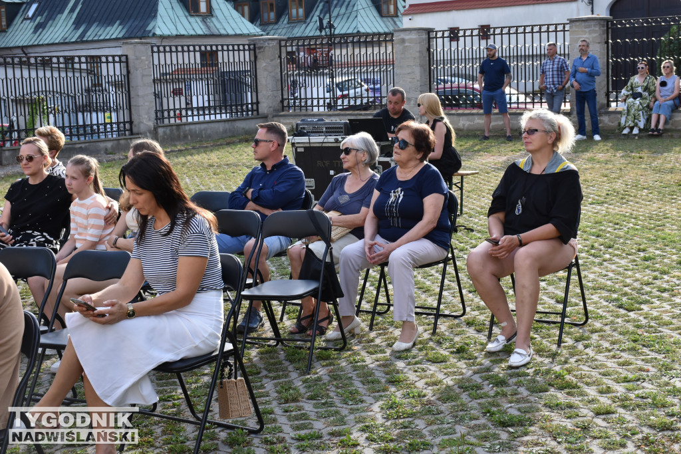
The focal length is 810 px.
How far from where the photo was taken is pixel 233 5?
5028 cm

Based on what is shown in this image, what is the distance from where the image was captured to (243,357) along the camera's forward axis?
5801 mm

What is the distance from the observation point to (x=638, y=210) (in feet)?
33.6

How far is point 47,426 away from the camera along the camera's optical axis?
14.2ft

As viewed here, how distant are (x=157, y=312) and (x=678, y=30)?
56.3 feet

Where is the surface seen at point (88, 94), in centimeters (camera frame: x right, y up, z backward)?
(-585, 309, -1881)

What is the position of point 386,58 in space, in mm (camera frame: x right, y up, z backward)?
(1169, 4316, -20781)

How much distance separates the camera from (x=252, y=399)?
15.0 ft

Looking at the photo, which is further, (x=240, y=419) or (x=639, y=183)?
(x=639, y=183)

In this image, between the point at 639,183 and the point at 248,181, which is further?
the point at 639,183

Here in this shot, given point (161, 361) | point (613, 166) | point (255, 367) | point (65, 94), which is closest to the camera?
point (161, 361)

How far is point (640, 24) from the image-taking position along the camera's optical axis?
57.8 feet

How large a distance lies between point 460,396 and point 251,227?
2.12 m

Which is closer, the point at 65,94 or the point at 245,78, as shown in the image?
the point at 65,94

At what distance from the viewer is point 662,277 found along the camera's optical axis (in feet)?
23.7

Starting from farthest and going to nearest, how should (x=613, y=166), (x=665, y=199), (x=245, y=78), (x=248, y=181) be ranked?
(x=245, y=78)
(x=613, y=166)
(x=665, y=199)
(x=248, y=181)

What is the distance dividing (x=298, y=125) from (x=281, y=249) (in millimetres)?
3776

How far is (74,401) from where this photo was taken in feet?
16.4

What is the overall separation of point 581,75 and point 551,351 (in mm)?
12720

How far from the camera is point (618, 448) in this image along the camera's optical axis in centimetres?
407

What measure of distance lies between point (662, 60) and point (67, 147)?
1396cm

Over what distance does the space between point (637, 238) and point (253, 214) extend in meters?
4.67

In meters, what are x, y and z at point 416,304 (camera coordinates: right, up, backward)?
(0.65, -0.66, -6.93)
